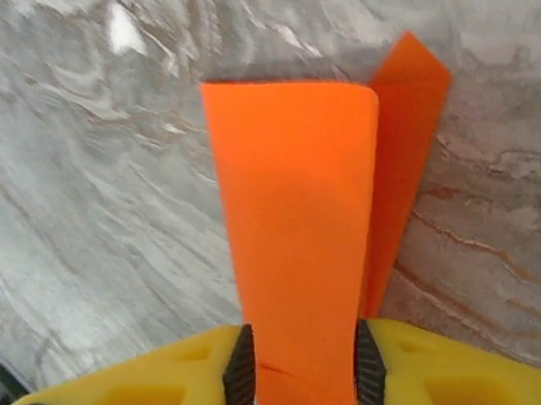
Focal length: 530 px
[request] What is the depth gap between the gripper fingertips and the paper seen at 298,189, along the approach direction only? Answer in inches. Number only.
[reply] 2.1
[request] what's the in-plane offset to the paper seen at 298,189 from the tool tip's line
Answer in inches.
[reply] left by 0.0, up by 0.1
